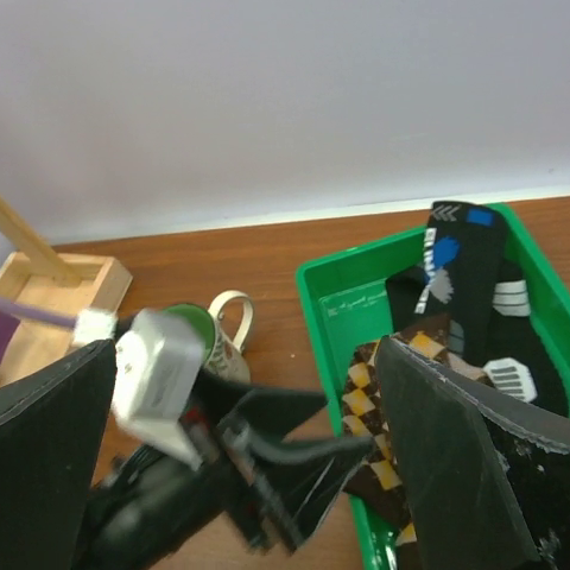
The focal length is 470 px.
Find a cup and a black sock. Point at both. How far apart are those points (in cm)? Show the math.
Cup: pixel (223, 359), depth ≈ 48.8 cm
Black sock: pixel (464, 238), depth ≈ 48.7 cm
Difference in the image plane ≈ 28.2 cm
Depth difference = 48.8 − 48.7 = 0.1 cm
Total distance = √(difference in the image plane² + depth difference²) = √(28.2² + 0.1²) = 28.2 cm
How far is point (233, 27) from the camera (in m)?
0.51
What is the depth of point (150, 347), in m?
0.21
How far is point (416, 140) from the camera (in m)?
0.58
